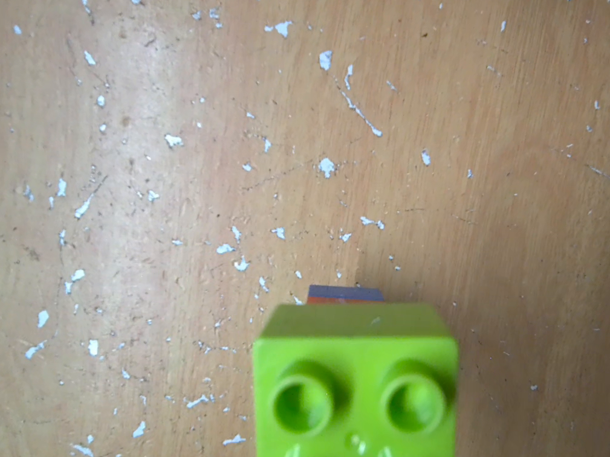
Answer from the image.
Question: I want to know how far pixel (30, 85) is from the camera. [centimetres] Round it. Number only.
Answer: 22

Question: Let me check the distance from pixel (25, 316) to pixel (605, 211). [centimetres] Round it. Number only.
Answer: 32

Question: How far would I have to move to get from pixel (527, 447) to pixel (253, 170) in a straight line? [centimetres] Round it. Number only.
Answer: 21

